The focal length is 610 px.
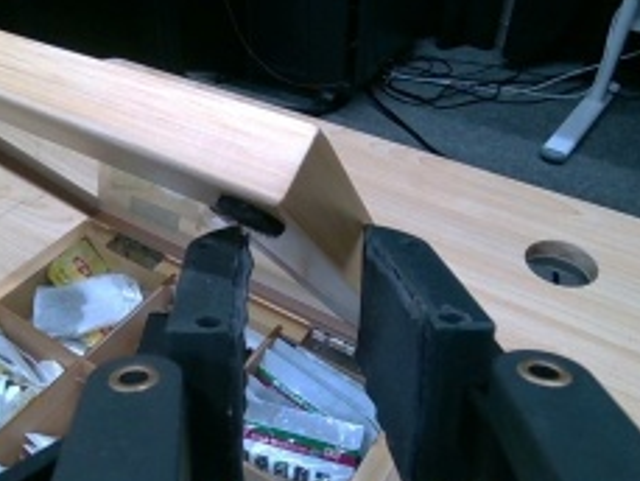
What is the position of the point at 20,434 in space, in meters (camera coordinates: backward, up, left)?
(-0.260, -0.087, 0.134)

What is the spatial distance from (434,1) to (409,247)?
2.481 meters

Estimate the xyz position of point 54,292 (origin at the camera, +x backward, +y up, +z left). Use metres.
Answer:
(-0.329, -0.029, 0.150)

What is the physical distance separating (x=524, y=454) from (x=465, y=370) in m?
0.014

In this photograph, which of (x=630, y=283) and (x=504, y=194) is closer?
(x=630, y=283)

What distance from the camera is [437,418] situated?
0.254 feet

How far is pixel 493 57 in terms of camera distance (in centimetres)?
231.7

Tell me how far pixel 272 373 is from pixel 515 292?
0.217 meters

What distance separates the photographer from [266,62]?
1958 millimetres

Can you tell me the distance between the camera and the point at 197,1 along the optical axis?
1.864 metres

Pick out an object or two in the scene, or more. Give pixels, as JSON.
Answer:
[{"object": "lid", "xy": [82, 107]}]

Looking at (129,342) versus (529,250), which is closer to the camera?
(129,342)

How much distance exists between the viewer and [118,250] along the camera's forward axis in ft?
1.131

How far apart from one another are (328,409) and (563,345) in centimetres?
19.8

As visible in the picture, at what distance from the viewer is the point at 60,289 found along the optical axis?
33.1cm

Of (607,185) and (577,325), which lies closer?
(577,325)

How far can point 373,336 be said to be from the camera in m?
0.094

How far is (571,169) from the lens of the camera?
5.743 ft
